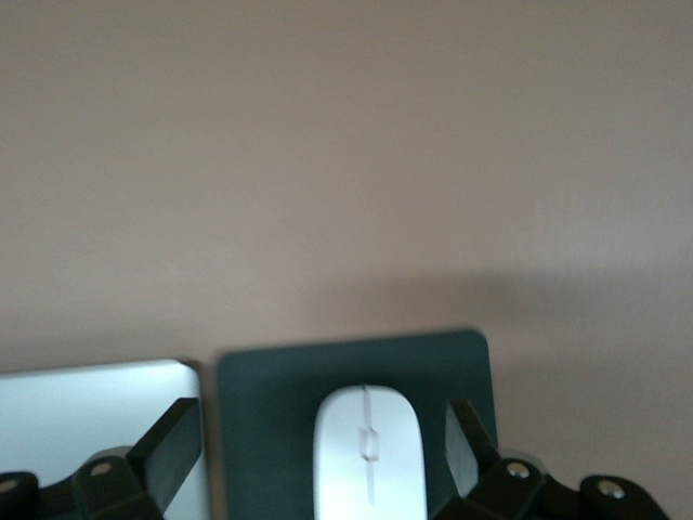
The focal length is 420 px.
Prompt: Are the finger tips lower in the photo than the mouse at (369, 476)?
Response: No.

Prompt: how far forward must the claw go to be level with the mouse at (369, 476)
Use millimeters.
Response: I'd say 60 mm.

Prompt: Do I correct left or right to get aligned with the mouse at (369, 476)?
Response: Going by the photo, right.

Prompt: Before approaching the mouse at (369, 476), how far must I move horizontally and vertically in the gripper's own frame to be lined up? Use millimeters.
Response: Go 21 mm right and 59 mm down.

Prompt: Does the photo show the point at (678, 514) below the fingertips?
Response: Yes.

